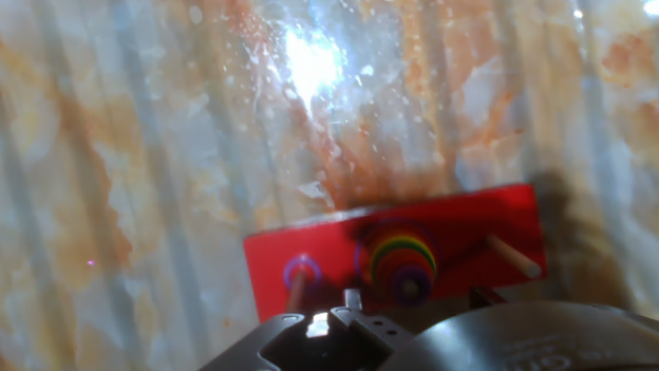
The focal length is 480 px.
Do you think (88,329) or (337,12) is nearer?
(337,12)

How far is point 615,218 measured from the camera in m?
0.299

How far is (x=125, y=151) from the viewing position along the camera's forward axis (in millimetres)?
299

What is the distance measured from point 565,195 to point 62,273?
0.321 m

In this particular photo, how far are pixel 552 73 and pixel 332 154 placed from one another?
0.143 m

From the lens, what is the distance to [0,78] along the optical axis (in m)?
0.295

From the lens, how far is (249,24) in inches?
11.41

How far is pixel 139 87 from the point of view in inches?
11.60

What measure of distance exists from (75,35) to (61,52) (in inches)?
0.53

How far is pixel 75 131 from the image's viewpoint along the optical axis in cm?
29.8

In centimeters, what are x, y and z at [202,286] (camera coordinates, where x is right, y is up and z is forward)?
(-8.1, -6.5, 30.6)

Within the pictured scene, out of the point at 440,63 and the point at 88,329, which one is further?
the point at 88,329

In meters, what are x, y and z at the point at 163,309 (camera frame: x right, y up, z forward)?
(-0.107, -0.079, 0.308)

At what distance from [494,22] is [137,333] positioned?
295mm

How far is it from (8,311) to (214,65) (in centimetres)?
20.6

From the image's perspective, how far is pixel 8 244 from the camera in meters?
0.305

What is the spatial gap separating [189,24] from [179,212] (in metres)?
0.115

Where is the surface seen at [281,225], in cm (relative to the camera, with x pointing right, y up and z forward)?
(-3.0, -2.5, 30.2)

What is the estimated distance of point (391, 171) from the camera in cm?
29.8

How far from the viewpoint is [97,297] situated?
1.011ft
